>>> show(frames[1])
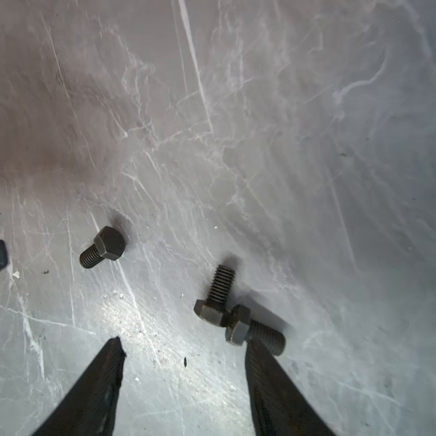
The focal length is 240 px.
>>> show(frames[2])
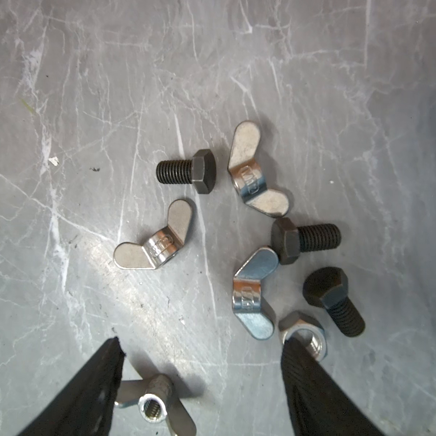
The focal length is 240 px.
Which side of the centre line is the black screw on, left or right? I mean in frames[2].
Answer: Right
